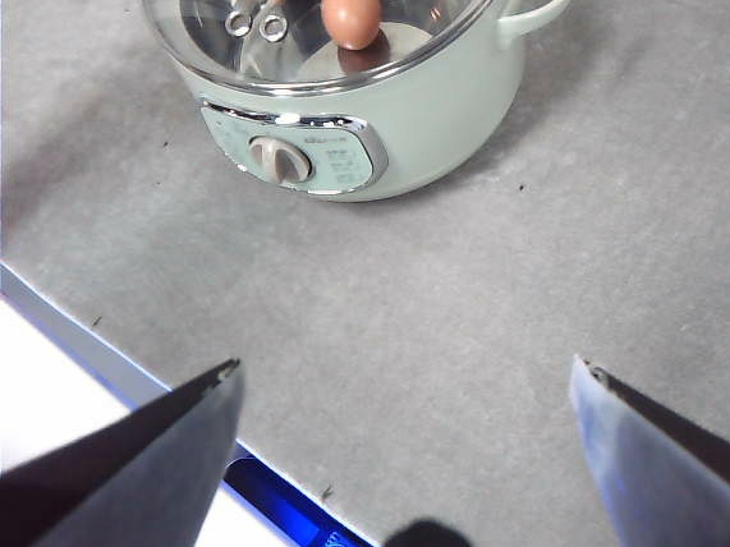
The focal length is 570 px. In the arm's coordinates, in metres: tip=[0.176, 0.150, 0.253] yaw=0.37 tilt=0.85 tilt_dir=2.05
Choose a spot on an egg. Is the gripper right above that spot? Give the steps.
Egg: pixel (352, 10)
Spot straight below the gripper: (466, 488)
Gap right in the image: about -0.067 m
Gap up in the image: about 0.305 m
Image right, in the arm's axes = (cos(yaw), sin(yaw)) = (cos(0.37), sin(0.37)) = (0.932, 0.362)
Image up, in the arm's axes = (-sin(yaw), cos(yaw)) = (-0.362, 0.932)
Move = gap right * image right + gap up * image up = -0.067 * (0.932, 0.362) + 0.305 * (-0.362, 0.932) = (-0.173, 0.260) m
Target = tip + move = (0.176, 0.150) + (-0.173, 0.260) = (0.003, 0.410) m
Length of the move = sqrt((-0.173)^2 + 0.260^2) = 0.312 m
Lined up (within 0.02 m)? 0.312 >= 0.02, so no
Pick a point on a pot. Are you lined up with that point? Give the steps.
Pot: pixel (422, 111)
Spot straight below the gripper: (466, 488)
Gap right in the image: about -0.016 m
Gap up in the image: about 0.200 m
Image right, in the arm's axes = (cos(yaw), sin(yaw)) = (cos(0.37), sin(0.37)) = (0.932, 0.362)
Image up, in the arm's axes = (-sin(yaw), cos(yaw)) = (-0.362, 0.932)
Move = gap right * image right + gap up * image up = -0.016 * (0.932, 0.362) + 0.200 * (-0.362, 0.932) = (-0.087, 0.181) m
Target = tip + move = (0.176, 0.150) + (-0.087, 0.181) = (0.089, 0.331) m
Length of the move = sqrt((-0.087)^2 + 0.181^2) = 0.201 m
Lined up (within 0.02 m)? 0.201 >= 0.02, so no
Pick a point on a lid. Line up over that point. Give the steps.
Lid: pixel (219, 10)
Spot straight below the gripper: (466, 488)
Gap right in the image: about -0.155 m
Gap up in the image: about 0.296 m
Image right, in the arm's axes = (cos(yaw), sin(yaw)) = (cos(0.37), sin(0.37)) = (0.932, 0.362)
Image up, in the arm's axes = (-sin(yaw), cos(yaw)) = (-0.362, 0.932)
Move = gap right * image right + gap up * image up = -0.155 * (0.932, 0.362) + 0.296 * (-0.362, 0.932) = (-0.252, 0.220) m
Target = tip + move = (0.176, 0.150) + (-0.252, 0.220) = (-0.076, 0.370) m
Length of the move = sqrt((-0.252)^2 + 0.220^2) = 0.335 m
Lined up already (within 0.02 m)? 0.335 >= 0.02, so no
